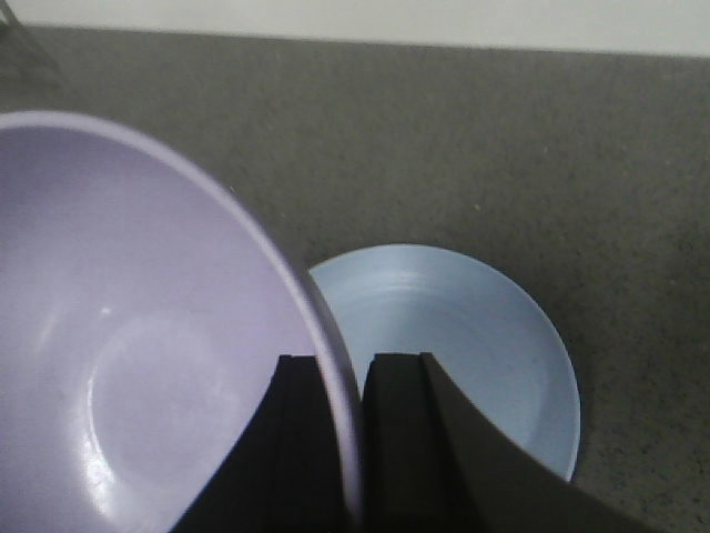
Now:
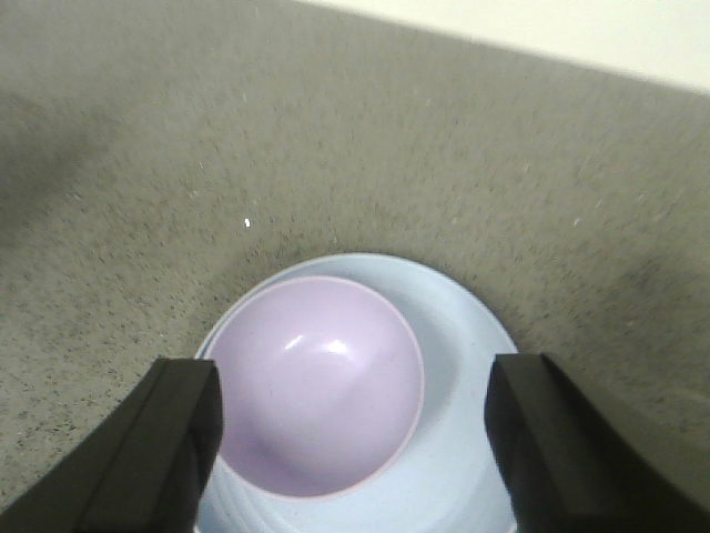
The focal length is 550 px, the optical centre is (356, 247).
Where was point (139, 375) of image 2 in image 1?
hidden
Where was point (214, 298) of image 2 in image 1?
hidden
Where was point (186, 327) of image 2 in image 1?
hidden
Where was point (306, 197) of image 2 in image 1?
[331, 204]
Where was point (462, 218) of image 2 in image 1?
[484, 204]
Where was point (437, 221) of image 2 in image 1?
[460, 210]
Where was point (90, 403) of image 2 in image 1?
hidden
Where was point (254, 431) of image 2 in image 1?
hidden
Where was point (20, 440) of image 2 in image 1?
hidden
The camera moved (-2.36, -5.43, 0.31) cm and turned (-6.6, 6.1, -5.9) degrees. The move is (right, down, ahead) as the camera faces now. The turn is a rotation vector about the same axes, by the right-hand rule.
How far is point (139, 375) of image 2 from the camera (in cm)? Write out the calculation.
Match in image 1: hidden, so can't triangulate
Depth ≈ 38.9 cm
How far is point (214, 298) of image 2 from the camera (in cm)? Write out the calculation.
Match in image 1: hidden, so can't triangulate
Depth ≈ 41.9 cm
